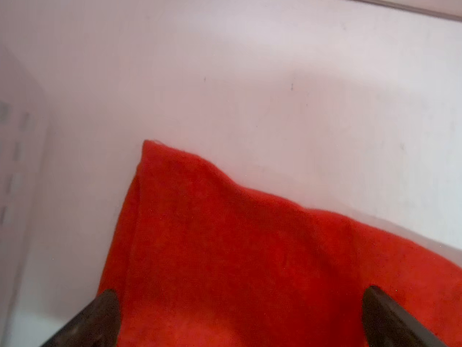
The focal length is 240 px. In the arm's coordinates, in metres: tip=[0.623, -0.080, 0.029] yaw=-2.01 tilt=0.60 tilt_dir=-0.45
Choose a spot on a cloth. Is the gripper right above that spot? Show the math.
Cloth: pixel (238, 274)
Where the gripper would land: (234, 303)
Gap right in the picture ≈ 0.002 m
Gap up in the picture ≈ 0.010 m
Picture right, in the arm's axes = (cos(yaw), sin(yaw)) = (cos(-2.01), sin(-2.01)) = (-0.425, -0.905)
Picture up, in the arm's axes = (-sin(yaw), cos(yaw)) = (0.905, -0.425)
Move = gap right × picture right + gap up × picture up = 0.002 × (-0.425, -0.905) + 0.010 × (0.905, -0.425) = (0.008, -0.006) m
New position = tip + move = (0.623, -0.080) + (0.008, -0.006) = (0.631, -0.086) m
Distance to move = √(0.008² + (-0.006)²) = 0.010 m
Lined up (within 0.02 m)? 0.010 < 0.02, so yes
